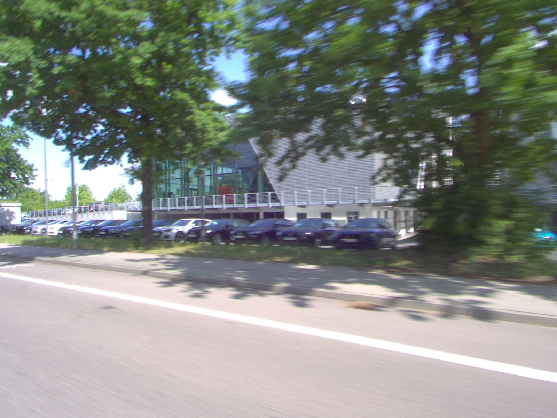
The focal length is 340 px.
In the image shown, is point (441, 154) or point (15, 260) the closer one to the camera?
point (441, 154)

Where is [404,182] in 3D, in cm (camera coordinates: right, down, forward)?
(476, -98, 1301)

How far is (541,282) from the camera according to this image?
6.84m

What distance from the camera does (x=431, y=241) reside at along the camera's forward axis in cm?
925

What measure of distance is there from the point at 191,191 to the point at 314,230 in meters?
55.9

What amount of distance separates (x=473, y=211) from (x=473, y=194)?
401 millimetres

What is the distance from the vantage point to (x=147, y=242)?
48.7 ft

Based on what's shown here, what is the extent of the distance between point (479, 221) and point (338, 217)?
21.8 m

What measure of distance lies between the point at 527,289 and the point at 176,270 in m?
8.05

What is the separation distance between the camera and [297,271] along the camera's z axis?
861cm

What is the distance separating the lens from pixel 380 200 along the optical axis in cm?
2638

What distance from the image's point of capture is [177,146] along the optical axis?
1319 centimetres

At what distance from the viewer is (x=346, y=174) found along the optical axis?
96.7ft

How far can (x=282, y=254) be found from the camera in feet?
35.9

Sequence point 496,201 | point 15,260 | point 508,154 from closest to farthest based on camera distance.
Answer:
point 496,201 < point 508,154 < point 15,260

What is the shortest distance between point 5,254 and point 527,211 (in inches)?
746

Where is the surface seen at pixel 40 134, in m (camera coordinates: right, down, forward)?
(-10.03, -3.00, 14.40)

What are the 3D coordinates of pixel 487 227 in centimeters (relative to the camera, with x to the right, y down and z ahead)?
(490, 43, 803)

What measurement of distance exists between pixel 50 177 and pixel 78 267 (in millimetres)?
16942

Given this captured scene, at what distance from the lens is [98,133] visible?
1537 cm

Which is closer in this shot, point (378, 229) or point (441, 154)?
point (441, 154)

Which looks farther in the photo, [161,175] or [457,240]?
[161,175]

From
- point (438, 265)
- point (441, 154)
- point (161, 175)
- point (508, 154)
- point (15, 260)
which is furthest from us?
point (161, 175)
